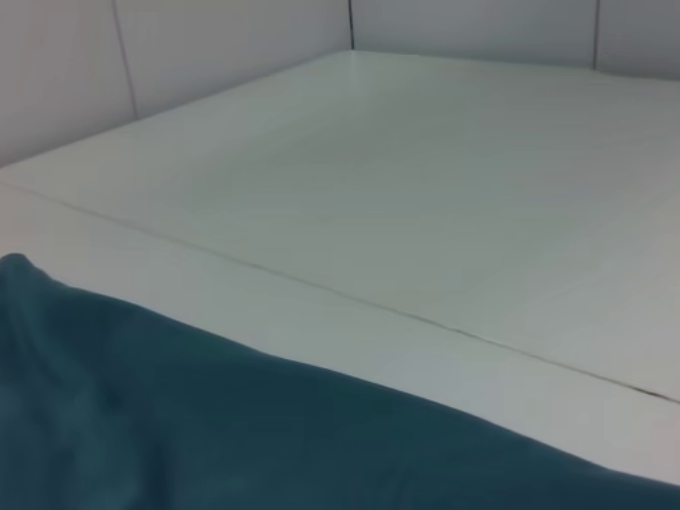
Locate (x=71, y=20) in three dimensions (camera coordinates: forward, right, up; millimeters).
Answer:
(916, -301, 263)

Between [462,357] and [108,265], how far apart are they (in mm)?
300

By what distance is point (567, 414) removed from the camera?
0.410 metres

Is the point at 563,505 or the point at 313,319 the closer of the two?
the point at 563,505

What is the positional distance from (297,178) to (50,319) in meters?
0.288

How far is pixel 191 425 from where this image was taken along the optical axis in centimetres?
42.8

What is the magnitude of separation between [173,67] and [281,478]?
75.7 centimetres

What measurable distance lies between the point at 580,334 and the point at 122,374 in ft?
0.886

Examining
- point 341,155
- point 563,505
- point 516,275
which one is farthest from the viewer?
point 341,155

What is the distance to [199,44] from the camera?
1.053 metres

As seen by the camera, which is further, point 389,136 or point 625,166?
point 389,136

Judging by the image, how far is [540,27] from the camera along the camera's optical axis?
1.026 metres

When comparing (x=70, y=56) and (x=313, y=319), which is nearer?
(x=313, y=319)

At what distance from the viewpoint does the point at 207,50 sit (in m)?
1.064

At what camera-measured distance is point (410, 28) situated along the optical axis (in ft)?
3.801

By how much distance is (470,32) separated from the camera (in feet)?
3.594

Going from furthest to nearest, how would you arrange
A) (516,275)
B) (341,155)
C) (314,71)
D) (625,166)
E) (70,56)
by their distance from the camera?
(314,71) → (70,56) → (341,155) → (625,166) → (516,275)

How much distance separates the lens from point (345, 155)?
810 mm

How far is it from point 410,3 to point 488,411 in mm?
845

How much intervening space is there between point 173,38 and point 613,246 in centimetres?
65.7

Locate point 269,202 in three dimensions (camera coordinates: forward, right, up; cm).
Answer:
(71.6, -6.3, 4.7)

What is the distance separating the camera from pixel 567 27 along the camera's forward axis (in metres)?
1.003

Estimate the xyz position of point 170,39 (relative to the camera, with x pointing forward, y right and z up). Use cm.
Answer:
(101.8, -21.2, 27.0)
